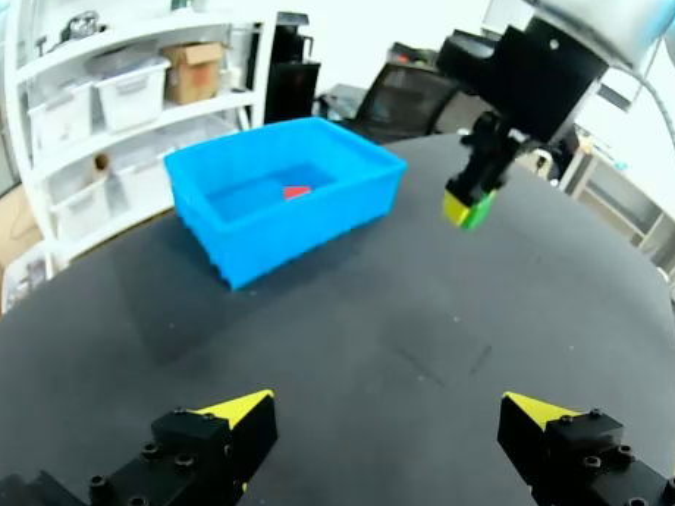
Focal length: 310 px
Of the held green cube located at (476, 210) and the spot at pixel (217, 150), the one nearer the lens is the held green cube located at (476, 210).
From where the picture was taken, the spot at pixel (291, 417) is about 7.4 inches away.
From the lens, the spot at pixel (303, 69) is about 58.0 inches away.
Straight-line distance, the spot at pixel (169, 90) to the spot at pixel (511, 85): 57.1 inches.
The camera sees the spot at pixel (573, 357) at a depth of 9.8 inches.
The difference in camera distance, the spot at pixel (600, 170) minus the spot at pixel (169, 90), is 31.1 inches.
